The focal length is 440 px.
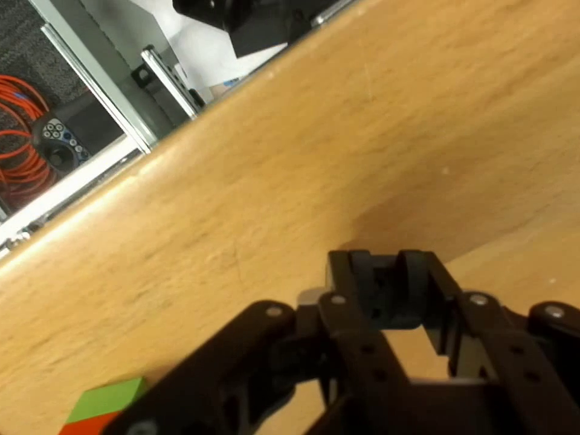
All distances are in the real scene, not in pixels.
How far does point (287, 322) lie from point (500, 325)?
0.055m

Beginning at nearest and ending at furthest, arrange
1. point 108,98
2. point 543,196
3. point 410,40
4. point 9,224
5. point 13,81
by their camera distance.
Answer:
point 410,40 < point 543,196 < point 108,98 < point 9,224 < point 13,81

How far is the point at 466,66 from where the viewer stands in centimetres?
15.8

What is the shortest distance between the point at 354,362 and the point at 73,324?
0.156 metres

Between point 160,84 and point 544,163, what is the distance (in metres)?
0.319

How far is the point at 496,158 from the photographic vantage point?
0.171 metres

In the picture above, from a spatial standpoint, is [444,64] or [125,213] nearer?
[444,64]

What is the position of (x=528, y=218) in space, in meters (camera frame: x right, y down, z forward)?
(0.098, 0.000, 0.180)

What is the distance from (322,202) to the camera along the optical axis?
7.02 inches

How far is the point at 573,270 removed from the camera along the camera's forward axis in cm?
18.9

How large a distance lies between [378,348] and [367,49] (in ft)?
0.351

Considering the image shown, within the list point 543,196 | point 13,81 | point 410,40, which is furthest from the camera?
point 13,81

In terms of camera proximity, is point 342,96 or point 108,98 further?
point 108,98

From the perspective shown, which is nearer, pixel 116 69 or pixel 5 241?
pixel 116 69

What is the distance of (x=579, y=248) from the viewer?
7.28 inches

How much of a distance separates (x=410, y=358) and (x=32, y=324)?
0.173 meters

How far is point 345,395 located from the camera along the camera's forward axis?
0.087 metres

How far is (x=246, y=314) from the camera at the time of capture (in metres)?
0.119

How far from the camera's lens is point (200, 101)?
38.0cm

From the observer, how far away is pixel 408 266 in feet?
0.518

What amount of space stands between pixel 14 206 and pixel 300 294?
48.67 inches

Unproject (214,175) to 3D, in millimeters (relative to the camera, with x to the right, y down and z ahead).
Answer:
(-30, -16, 175)

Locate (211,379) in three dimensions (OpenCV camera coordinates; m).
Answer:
(-0.016, 0.034, 0.094)
